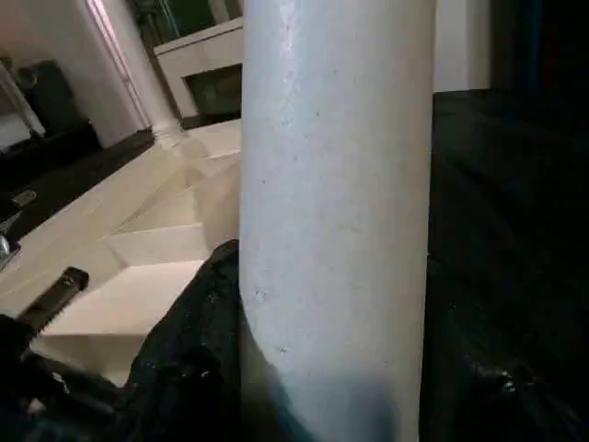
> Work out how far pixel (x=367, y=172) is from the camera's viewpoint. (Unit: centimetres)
6.6 centimetres
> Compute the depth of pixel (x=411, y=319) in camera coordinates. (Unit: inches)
2.9 inches
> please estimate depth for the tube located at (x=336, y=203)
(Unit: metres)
0.066 metres
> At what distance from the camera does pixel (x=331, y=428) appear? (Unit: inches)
2.7 inches
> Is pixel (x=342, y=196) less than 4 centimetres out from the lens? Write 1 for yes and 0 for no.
0
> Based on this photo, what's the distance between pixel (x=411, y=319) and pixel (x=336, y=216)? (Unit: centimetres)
2.7 centimetres
